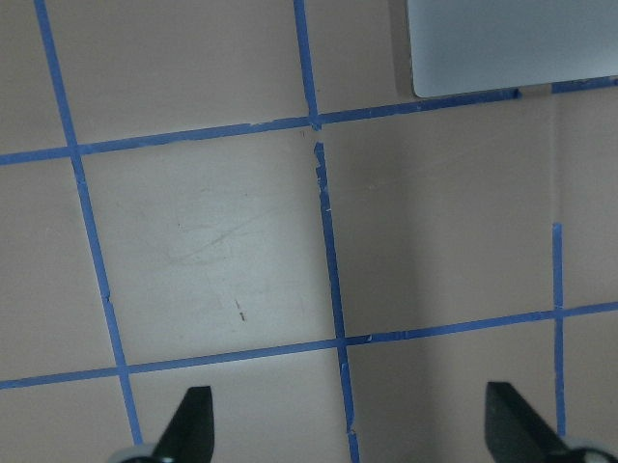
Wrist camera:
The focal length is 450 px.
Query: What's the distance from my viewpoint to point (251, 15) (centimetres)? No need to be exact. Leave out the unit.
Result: 42
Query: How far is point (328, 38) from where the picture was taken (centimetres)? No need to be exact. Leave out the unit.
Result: 43
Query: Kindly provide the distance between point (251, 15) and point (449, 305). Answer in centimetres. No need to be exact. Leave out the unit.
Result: 36
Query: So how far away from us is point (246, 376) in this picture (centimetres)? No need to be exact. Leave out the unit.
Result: 50
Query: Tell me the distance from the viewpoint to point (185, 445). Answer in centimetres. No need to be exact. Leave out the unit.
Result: 12
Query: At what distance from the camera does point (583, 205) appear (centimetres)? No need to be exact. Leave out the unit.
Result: 47
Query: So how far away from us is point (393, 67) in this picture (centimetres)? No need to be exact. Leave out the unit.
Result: 43
